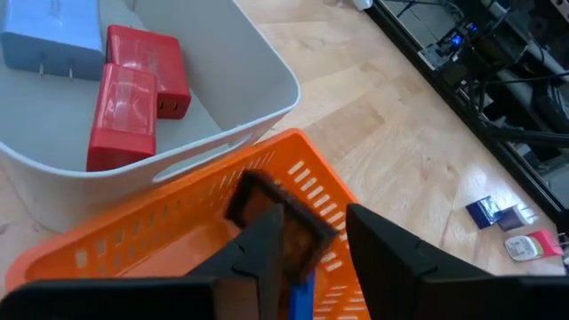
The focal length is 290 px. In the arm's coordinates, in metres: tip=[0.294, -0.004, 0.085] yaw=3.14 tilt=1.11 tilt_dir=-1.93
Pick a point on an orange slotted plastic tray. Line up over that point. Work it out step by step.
Orange slotted plastic tray: at (163, 231)
Spot straight below the gripper: (213, 273)
Error right in the picture ≈ -0.037 m
Error up in the picture ≈ 0.011 m
Picture right, in the arm's axes = (cos(yaw), sin(yaw)) = (cos(3.14), sin(3.14)) = (-1.000, 0.002)
Picture up, in the arm's axes = (-sin(yaw), cos(yaw)) = (-0.002, -1.000)
Move = error right · picture right + error up · picture up = -0.037 · (-1.000, 0.002) + 0.011 · (-0.002, -1.000) = (0.037, -0.011) m
Target = tip + move = (0.294, -0.004) + (0.037, -0.011) = (0.331, -0.015) m
Distance to move = √(0.037² + (-0.011)²) = 0.039 m
Lined up before moving (within 0.02 m)? 0.039 ≥ 0.02, so no
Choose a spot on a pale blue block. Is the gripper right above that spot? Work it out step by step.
Pale blue block: at (52, 27)
Spot straight below the gripper: (213, 273)
Error right in the picture ≈ -0.128 m
Error up in the picture ≈ 0.111 m
Picture right, in the arm's axes = (cos(yaw), sin(yaw)) = (cos(3.14), sin(3.14)) = (-1.000, 0.002)
Picture up, in the arm's axes = (-sin(yaw), cos(yaw)) = (-0.002, -1.000)
Move = error right · picture right + error up · picture up = -0.128 · (-1.000, 0.002) + 0.111 · (-0.002, -1.000) = (0.128, -0.111) m
Target = tip + move = (0.294, -0.004) + (0.128, -0.111) = (0.422, -0.115) m
Distance to move = √(0.128² + (-0.111)²) = 0.169 m
Lined up (within 0.02 m)? 0.169 ≥ 0.02, so no
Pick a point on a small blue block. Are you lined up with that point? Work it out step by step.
Small blue block: at (484, 212)
Spot straight below the gripper: (213, 273)
Error right in the picture ≈ 0.345 m
Error up in the picture ≈ 0.127 m
Picture right, in the arm's axes = (cos(yaw), sin(yaw)) = (cos(3.14), sin(3.14)) = (-1.000, 0.002)
Picture up, in the arm's axes = (-sin(yaw), cos(yaw)) = (-0.002, -1.000)
Move = error right · picture right + error up · picture up = 0.345 · (-1.000, 0.002) + 0.127 · (-0.002, -1.000) = (-0.345, -0.126) m
Target = tip + move = (0.294, -0.004) + (-0.345, -0.126) = (-0.051, -0.130) m
Distance to move = √((-0.345)² + (-0.126)²) = 0.367 m
Lined up (within 0.02 m)? 0.367 ≥ 0.02, so no
